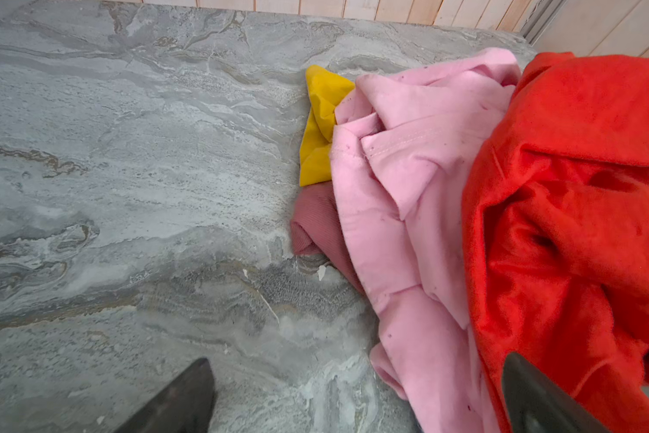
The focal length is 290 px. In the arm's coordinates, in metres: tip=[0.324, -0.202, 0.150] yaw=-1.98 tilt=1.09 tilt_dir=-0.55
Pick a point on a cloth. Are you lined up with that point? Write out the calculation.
Cloth: at (415, 119)
Where the gripper would land if lowered vertically: (303, 399)
Gap right in the picture ≈ 0.055 m
Gap up in the picture ≈ 0.162 m
Picture right, in the arm's axes = (cos(yaw), sin(yaw)) = (cos(-1.98), sin(-1.98)) = (-0.398, -0.917)
Picture up, in the arm's axes = (-sin(yaw), cos(yaw)) = (0.917, -0.398)
Move = gap right × picture right + gap up × picture up = 0.055 × (-0.398, -0.917) + 0.162 × (0.917, -0.398) = (0.127, -0.115) m
New position = tip + move = (0.324, -0.202) + (0.127, -0.115) = (0.451, -0.317) m
Length of the move = √(0.127² + (-0.115)²) = 0.171 m
Lined up (within 0.02 m)? 0.171 ≥ 0.02, so no
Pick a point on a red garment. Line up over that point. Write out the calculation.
Red garment: at (623, 262)
Where the gripper would land if lowered vertically: (303, 399)
Gap right in the picture ≈ 0.117 m
Gap up in the picture ≈ 0.040 m
Picture right, in the arm's axes = (cos(yaw), sin(yaw)) = (cos(-1.98), sin(-1.98)) = (-0.398, -0.917)
Picture up, in the arm's axes = (-sin(yaw), cos(yaw)) = (0.917, -0.398)
Move = gap right × picture right + gap up × picture up = 0.117 × (-0.398, -0.917) + 0.040 × (0.917, -0.398) = (-0.010, -0.123) m
New position = tip + move = (0.324, -0.202) + (-0.010, -0.123) = (0.314, -0.325) m
Length of the move = √((-0.010)² + (-0.123)²) = 0.123 m
Lined up before the move (within 0.02 m)? 0.123 ≥ 0.02, so no
